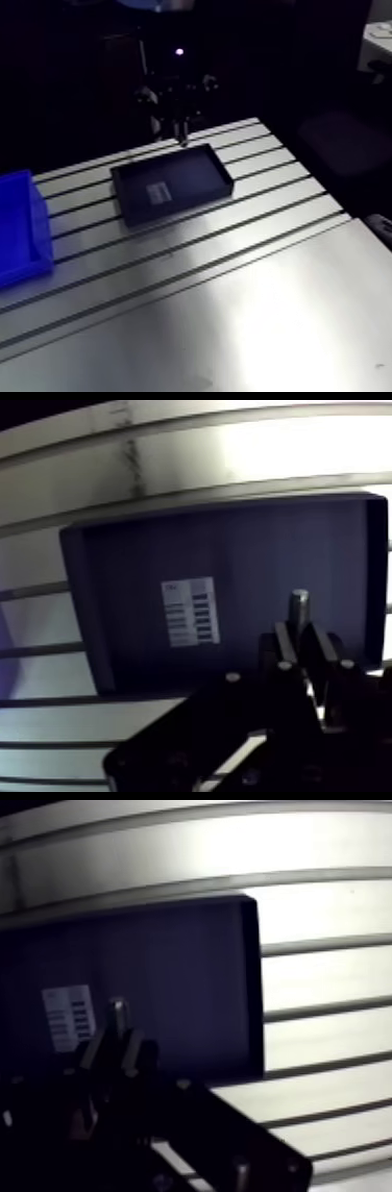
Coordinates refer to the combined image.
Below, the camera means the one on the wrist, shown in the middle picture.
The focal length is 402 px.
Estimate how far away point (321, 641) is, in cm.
15.8
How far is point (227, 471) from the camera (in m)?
0.254
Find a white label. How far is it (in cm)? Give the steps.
Position in the image: (192, 611)
Opposite edges: (166, 615), (216, 609)
Apparent size = √((216 - 166)² + (615 - 609)²) = 50 px
True size ≈ 3.5 cm
Distance = focal length · true size / apparent size = 402 · 3.5 / 50 = 28.1 cm
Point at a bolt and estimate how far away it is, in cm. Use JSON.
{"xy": [298, 605], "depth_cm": 17.0}
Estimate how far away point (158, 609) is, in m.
0.280
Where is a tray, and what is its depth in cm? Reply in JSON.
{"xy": [133, 598], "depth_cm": 27.6}
